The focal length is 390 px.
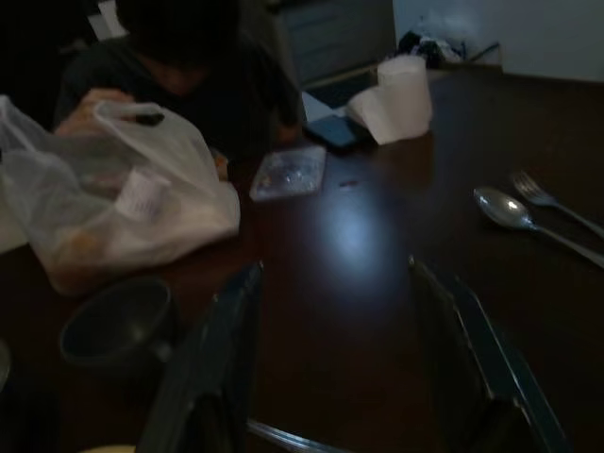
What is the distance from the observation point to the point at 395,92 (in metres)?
0.616

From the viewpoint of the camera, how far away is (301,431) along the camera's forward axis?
10.08 inches

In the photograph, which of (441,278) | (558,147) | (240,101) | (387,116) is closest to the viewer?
(441,278)

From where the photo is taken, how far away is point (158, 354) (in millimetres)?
291

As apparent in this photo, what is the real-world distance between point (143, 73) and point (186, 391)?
2.653 feet

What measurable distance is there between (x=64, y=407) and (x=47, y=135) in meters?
0.319

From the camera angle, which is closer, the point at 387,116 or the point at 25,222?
the point at 25,222

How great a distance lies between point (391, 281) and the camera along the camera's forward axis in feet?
1.170

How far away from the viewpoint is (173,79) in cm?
71.9

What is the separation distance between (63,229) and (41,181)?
0.060 metres

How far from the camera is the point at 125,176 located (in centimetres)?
52.4

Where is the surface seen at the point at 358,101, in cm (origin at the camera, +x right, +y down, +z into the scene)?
(8.6, -21.3, 65.6)

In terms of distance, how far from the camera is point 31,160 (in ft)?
1.415

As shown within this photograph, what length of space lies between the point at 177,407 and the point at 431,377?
5.6 cm

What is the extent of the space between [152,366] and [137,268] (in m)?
0.197

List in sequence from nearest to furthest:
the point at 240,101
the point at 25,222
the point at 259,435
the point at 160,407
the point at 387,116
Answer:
the point at 160,407 → the point at 259,435 → the point at 25,222 → the point at 387,116 → the point at 240,101

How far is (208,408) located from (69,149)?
515mm

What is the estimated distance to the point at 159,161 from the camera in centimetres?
47.0

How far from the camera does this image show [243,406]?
0.256 ft

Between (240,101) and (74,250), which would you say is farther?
(240,101)

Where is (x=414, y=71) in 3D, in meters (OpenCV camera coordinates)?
(0.163, -0.236, 0.586)

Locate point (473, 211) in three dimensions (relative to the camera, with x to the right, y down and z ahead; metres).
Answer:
(0.178, -0.016, 0.414)
